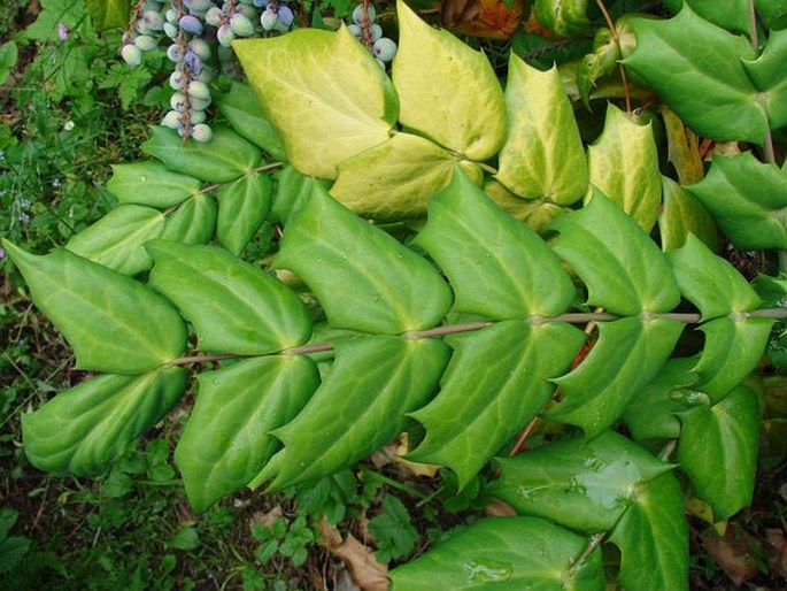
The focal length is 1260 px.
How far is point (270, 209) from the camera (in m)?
0.663
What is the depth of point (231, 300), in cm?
52.3
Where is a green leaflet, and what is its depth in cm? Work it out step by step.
Pixel: (503, 559)
Edges: (388, 573), (600, 554)
Size in pixels = sqrt((600 - 388)^2 + (573 - 554)^2) = 213 px
Real size: about 9.5 cm
Distance from the camera = focal length * real size / size in pixels = 1260 * 9.5 / 213 = 56.2 cm
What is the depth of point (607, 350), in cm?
53.1
